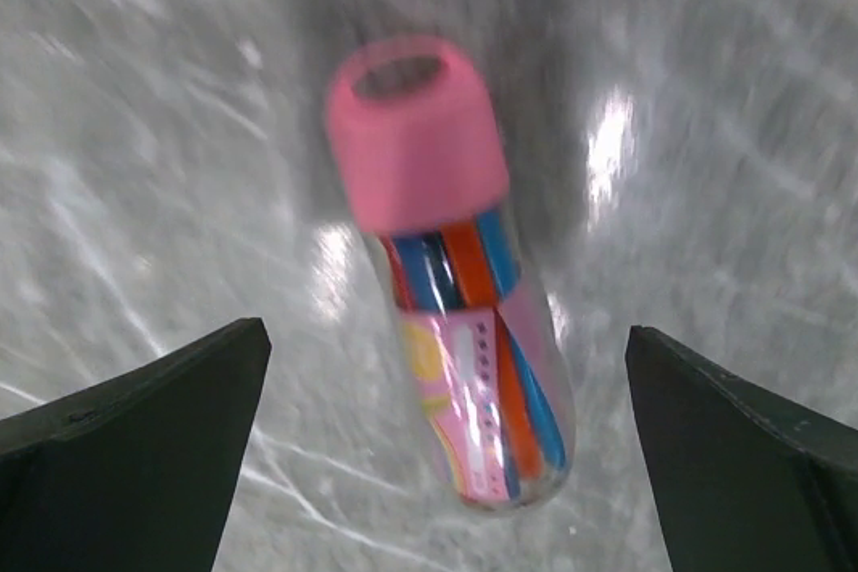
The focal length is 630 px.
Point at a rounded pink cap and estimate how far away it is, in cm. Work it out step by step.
Location: (420, 161)
Edges: (333, 154), (493, 114)
Size in the image = √((493 − 333)² + (154 − 114)²) = 165 px
Real size ≈ 4.1 cm
Distance = focal length × real size / size in the image = 630 × 4.1 / 165 = 15.7 cm
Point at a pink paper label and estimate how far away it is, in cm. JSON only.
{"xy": [453, 355], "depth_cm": 16.8}
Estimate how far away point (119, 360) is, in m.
0.217
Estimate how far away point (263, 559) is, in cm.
25.7
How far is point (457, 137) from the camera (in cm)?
14.9
